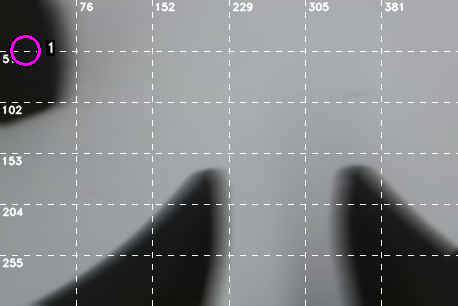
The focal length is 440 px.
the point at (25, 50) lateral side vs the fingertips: Left.
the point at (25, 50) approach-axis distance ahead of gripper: 25.2 centimetres.
